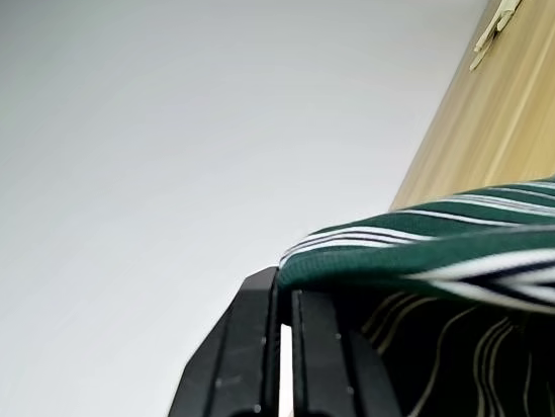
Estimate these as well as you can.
camera depth of the spot at column 98, row 264: 66.5 centimetres
the spot at column 108, row 53 depth (from camera): 78.6 centimetres
dist the spot at column 47, row 153 to the spot at column 158, row 68: 32.7 centimetres
the spot at column 322, row 197 depth: 70.9 centimetres
the spot at column 168, row 287 or the spot at column 158, row 68 in front: The spot at column 168, row 287
sensor-to-spot at column 47, row 153 distance: 72.8 centimetres
distance from camera to the spot at column 111, row 73: 77.4 centimetres
